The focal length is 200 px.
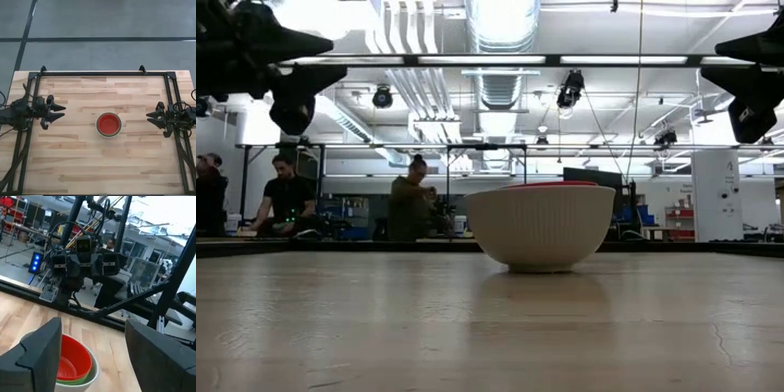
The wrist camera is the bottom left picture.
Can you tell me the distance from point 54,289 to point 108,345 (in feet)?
0.881

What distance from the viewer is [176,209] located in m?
4.432

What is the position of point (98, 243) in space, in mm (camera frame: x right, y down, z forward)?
(-2, -161, 648)

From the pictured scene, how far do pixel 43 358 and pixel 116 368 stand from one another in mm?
495

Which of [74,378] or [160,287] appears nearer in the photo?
[74,378]

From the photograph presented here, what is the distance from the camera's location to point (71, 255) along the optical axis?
0.571 meters

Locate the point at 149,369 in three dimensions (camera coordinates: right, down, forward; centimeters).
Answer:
(2.0, 3.0, 8.2)

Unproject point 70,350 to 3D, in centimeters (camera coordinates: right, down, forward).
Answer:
(-5.5, 11.0, 39.5)

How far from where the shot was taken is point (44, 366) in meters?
0.069

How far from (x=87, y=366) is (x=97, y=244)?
397 mm

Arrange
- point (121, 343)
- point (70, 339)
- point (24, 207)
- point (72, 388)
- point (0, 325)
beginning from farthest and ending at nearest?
point (24, 207) → point (121, 343) → point (0, 325) → point (70, 339) → point (72, 388)

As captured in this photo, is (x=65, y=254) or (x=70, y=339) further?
(x=65, y=254)

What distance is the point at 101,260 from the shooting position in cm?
57.7

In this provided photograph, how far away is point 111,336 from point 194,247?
0.400m

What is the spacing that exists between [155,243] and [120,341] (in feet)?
13.865

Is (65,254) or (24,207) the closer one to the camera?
(65,254)

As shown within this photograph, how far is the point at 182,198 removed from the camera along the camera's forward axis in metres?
4.364

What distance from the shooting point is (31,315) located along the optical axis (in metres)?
0.625

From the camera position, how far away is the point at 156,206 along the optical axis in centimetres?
447.1

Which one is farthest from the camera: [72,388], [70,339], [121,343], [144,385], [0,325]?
[121,343]

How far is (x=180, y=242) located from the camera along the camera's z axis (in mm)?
4497

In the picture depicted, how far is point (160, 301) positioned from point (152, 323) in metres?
0.093

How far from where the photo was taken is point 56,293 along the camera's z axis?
0.716 metres
